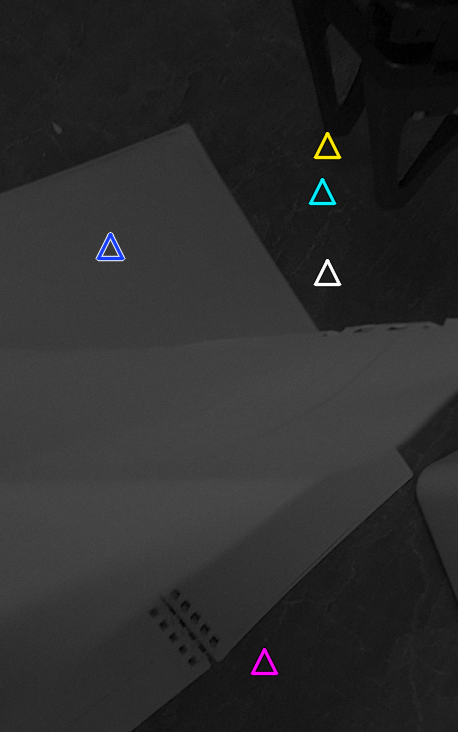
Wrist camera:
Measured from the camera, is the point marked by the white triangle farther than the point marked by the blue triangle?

Yes.

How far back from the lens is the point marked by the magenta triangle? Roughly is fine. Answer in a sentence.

The point marked by the magenta triangle sits about 331 mm away.

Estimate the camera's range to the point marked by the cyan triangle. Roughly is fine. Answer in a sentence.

It's roughly 414 mm from the lens.

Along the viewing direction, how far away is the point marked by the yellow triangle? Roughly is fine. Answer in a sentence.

Its depth is about 423 mm.

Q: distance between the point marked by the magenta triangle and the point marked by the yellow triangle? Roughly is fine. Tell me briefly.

~342 mm

